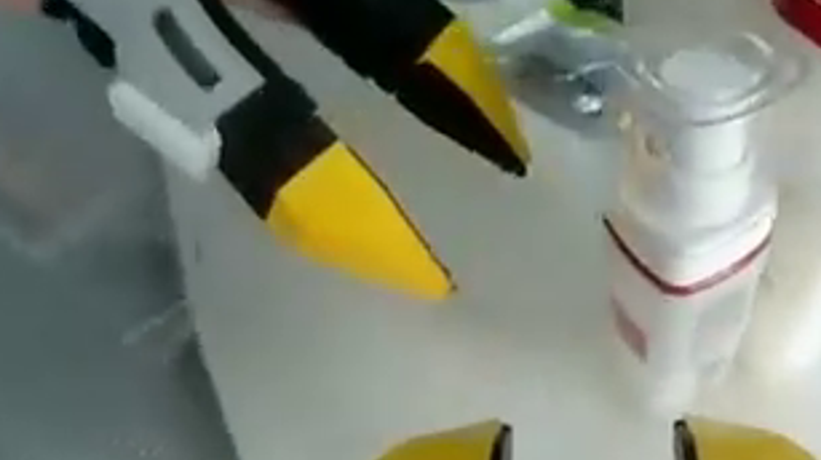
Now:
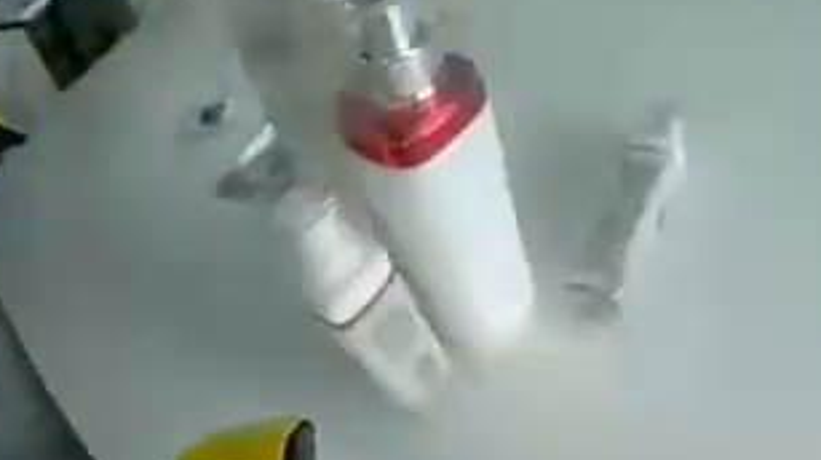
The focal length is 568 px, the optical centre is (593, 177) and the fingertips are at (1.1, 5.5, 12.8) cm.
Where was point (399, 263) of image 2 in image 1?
[774, 227]
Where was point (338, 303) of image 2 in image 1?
[688, 257]
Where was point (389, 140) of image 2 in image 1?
out of view
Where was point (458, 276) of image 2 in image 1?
out of view
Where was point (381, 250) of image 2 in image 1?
[770, 200]
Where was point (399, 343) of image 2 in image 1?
[714, 332]
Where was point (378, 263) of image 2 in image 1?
[758, 217]
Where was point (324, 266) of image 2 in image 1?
[705, 196]
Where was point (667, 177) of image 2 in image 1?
out of view
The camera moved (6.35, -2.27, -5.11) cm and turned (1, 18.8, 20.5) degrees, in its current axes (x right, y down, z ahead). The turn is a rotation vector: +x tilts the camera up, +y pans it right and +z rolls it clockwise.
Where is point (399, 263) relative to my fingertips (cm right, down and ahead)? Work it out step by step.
In image 1: (774, 227)
Lens distortion: small
With the camera's turn undone = (774, 227) rotated by (-1, -18.8, -20.5) degrees = (593, 203)
Shift in x = 593 - 399 = 194 px
Pixels from centre = 593 - 593 = 0 px
Depth = (focal length * move right - pixels from centre * move ahead) / shift = (568 * 6.35 - 0 * (-5.11)) / 194 = (3606.8 - 0) / 194 = 3606.8 / 194 = 18.6 cm
Right of the camera: about -6.7 cm
Down from the camera: about 2.9 cm
From the fingertips = (right, down, depth) - fingertips = (-6.7, 2.9, 18.6) - (1.1, 5.5, 12.8) = (-7.8, -2.6, 5.8) cm
Would closing now pinch that exact spot? no
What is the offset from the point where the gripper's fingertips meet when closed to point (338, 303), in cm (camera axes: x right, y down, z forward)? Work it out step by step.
In image 1: (688, 257)
Lens distortion: too large to triangulate
Depth by eye: about 15.0 cm
Right of the camera: about -7.4 cm
Down from the camera: about 3.6 cm
From the fingertips = (right, down, depth) - fingertips = (-7.4, 3.6, 15.0) - (1.1, 5.5, 12.8) = (-8.5, -1.9, 2.2) cm
Would closing now pinch that exact spot? no
